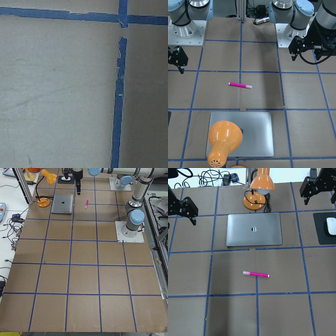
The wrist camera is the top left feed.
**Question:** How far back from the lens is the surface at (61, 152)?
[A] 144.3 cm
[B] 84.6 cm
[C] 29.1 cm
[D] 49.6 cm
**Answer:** [D]

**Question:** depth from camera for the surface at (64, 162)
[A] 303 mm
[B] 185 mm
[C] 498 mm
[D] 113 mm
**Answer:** [C]

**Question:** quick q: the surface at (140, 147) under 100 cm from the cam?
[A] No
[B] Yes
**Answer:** [B]

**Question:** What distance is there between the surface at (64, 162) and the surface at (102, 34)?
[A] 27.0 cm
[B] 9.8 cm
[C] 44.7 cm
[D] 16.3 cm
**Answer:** [D]

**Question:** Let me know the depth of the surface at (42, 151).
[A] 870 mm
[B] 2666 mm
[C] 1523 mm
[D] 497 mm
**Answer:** [D]

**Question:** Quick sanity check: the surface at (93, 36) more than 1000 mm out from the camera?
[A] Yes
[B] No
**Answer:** [B]

